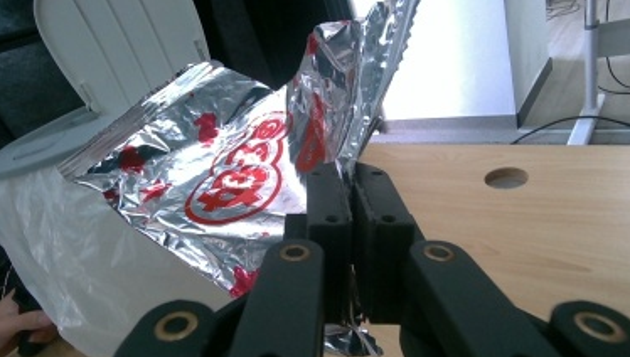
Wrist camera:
Operator: Ranking the surface at x=138, y=290 and the surface at x=497, y=37 by distance from the camera, which comes out farther?
A. the surface at x=497, y=37 B. the surface at x=138, y=290
Robot: A
Operator: Determine whether the surface at x=496, y=251 is positioned farther from the camera than the surface at x=31, y=12.
A. Yes B. No
Robot: B
Operator: Between the surface at x=496, y=251 and the surface at x=344, y=182, how far is it?
A. 63.2 centimetres B. 31.8 centimetres C. 44.8 centimetres
Robot: B
